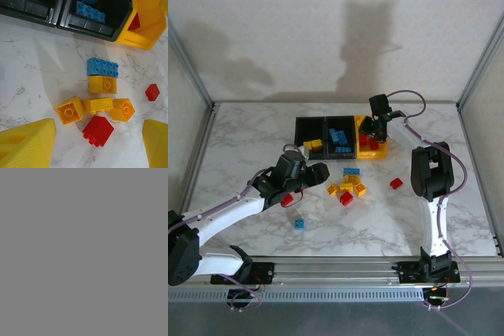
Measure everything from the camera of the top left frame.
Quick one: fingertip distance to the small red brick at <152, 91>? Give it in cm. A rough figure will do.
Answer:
30 cm
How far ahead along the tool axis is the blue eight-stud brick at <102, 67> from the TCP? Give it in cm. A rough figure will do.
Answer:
17 cm
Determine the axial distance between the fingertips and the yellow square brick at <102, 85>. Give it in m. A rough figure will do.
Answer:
0.16 m
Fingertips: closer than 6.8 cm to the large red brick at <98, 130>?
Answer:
No
